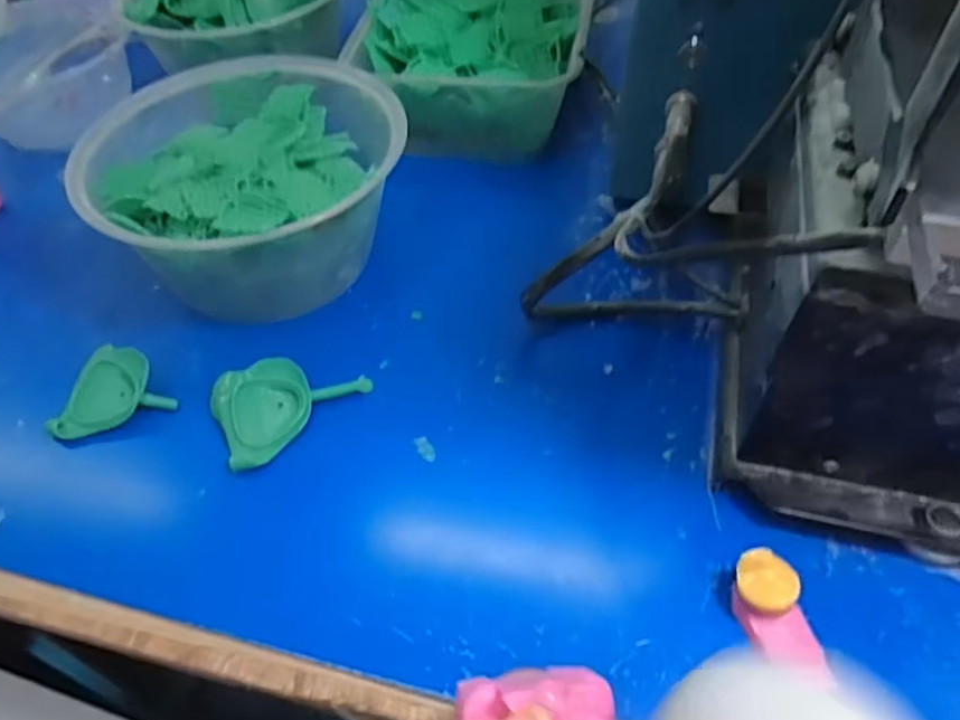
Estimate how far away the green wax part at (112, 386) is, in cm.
34.2
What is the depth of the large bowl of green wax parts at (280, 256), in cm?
38.6
